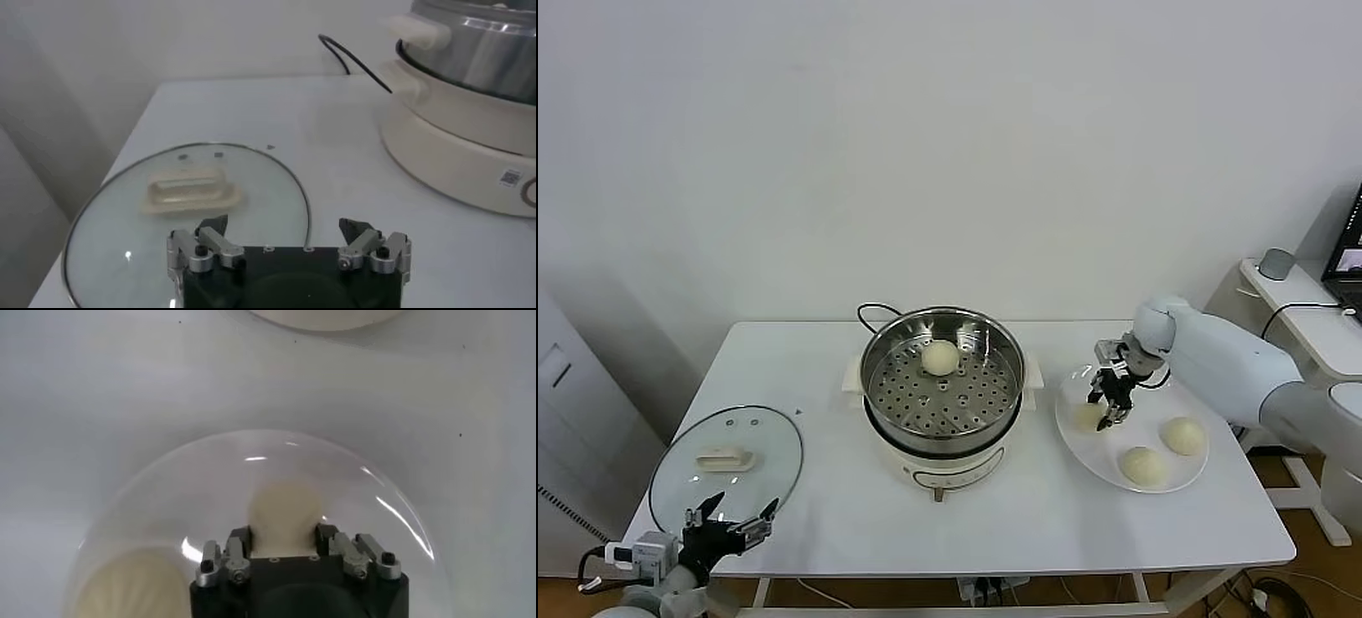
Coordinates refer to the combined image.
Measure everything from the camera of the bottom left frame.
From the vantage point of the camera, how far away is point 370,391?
0.895 feet

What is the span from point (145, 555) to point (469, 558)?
0.302m

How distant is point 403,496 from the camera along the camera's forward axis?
0.842 feet

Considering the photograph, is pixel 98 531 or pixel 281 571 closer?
pixel 281 571

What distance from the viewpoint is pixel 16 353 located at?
24.0cm

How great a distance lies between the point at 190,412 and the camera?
25.2 centimetres

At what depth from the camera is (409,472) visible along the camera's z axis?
0.881 ft

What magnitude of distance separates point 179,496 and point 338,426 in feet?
0.523

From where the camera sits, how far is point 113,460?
24.1cm

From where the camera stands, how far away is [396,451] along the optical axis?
27.0 cm

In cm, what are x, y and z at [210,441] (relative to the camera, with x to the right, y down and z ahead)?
(-5.1, -2.4, 23.4)

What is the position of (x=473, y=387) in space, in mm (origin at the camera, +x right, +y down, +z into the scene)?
(210, -85, 284)

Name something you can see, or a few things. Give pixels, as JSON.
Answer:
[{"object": "pale cream round steamed bun", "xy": [283, 514]}]

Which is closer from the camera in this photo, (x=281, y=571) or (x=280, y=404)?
(x=281, y=571)

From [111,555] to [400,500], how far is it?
0.252 metres

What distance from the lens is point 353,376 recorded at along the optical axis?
272mm

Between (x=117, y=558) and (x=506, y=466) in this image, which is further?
(x=506, y=466)

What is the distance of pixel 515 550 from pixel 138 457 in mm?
373
